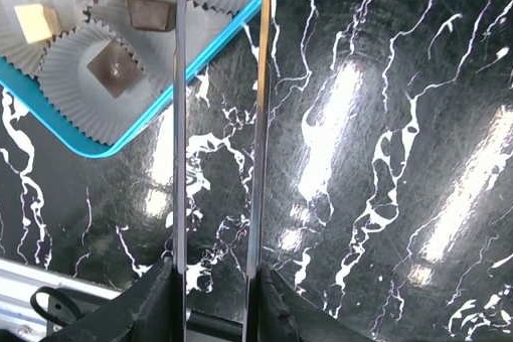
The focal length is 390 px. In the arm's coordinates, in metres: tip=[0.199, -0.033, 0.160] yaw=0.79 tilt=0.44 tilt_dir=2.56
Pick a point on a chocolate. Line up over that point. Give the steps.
Chocolate: at (115, 69)
Spot straight below the gripper: (239, 159)
Gap right in the image ≈ -0.080 m
Gap up in the image ≈ 0.061 m
Image right, in the arm's axes = (cos(yaw), sin(yaw)) = (cos(0.79), sin(0.79)) = (0.704, 0.710)
Image up, in the arm's axes = (-sin(yaw), cos(yaw)) = (-0.710, 0.704)
Move = gap right · image right + gap up · image up = -0.080 · (0.704, 0.710) + 0.061 · (-0.710, 0.704) = (-0.100, -0.014) m
Goal = tip + move = (0.199, -0.033) + (-0.100, -0.014) = (0.099, -0.047) m
Length of the move = √((-0.100)² + (-0.014)²) = 0.101 m
Lined up already (within 0.02 m)? 0.101 ≥ 0.02, so no
